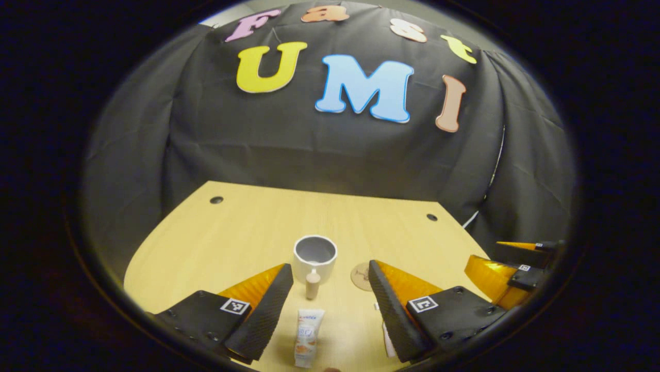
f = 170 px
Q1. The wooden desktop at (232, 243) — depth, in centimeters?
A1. 37.6

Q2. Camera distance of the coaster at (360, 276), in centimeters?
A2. 35.0

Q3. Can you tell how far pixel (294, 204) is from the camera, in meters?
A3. 0.633

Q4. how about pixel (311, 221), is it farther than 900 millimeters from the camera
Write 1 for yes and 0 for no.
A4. 0

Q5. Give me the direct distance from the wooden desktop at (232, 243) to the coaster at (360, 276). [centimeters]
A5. 35.2

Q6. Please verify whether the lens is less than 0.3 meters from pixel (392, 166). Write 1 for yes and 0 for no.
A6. 0

